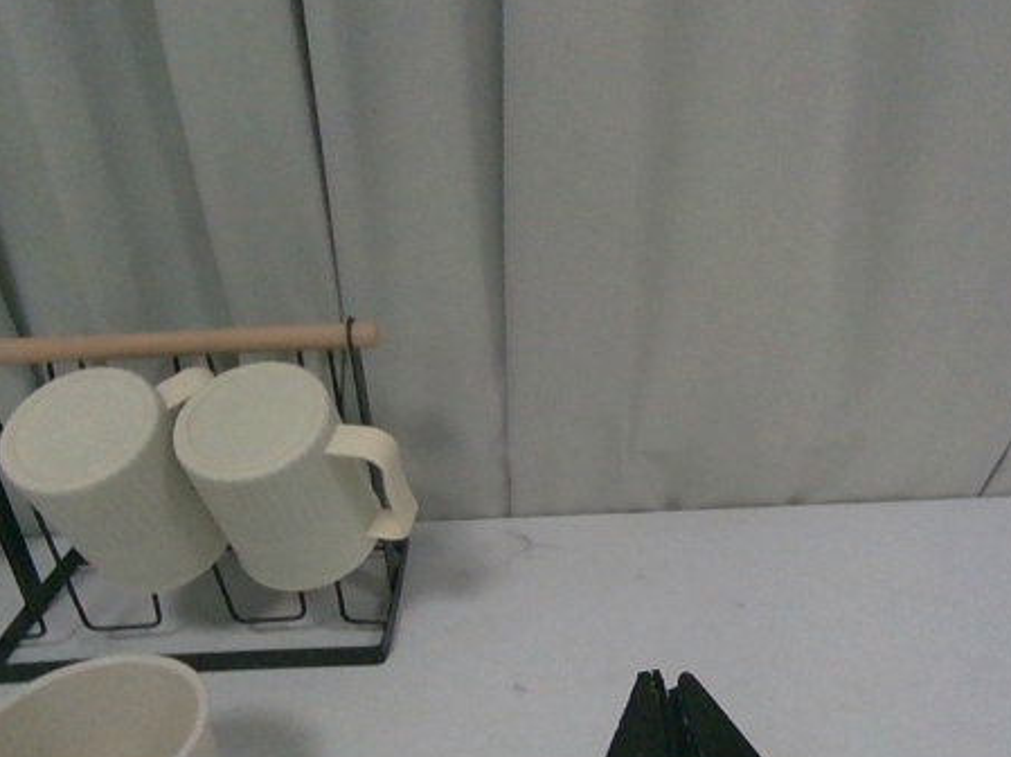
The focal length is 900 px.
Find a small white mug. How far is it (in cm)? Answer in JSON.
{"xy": [88, 456], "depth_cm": 40.5}
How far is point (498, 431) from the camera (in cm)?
58.6
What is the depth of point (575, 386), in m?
0.563
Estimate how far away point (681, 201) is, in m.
0.496
